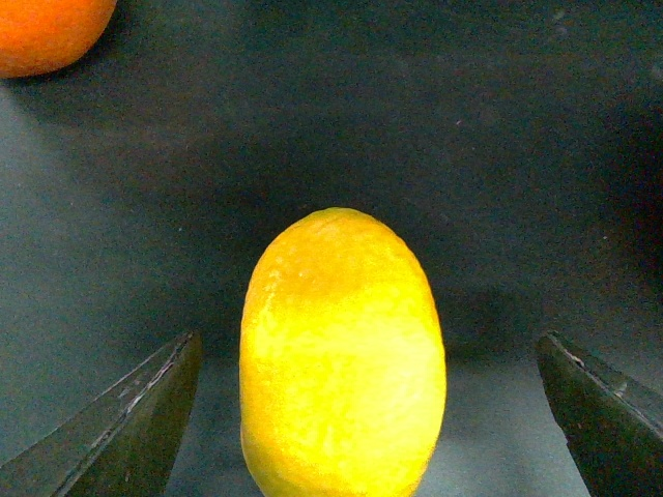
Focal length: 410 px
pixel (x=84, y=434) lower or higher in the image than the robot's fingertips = lower
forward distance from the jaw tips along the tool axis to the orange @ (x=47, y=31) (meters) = 0.092
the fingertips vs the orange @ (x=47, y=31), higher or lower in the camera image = lower
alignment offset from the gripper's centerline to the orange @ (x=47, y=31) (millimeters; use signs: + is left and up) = +111, +65
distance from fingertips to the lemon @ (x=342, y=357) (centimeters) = 1.9
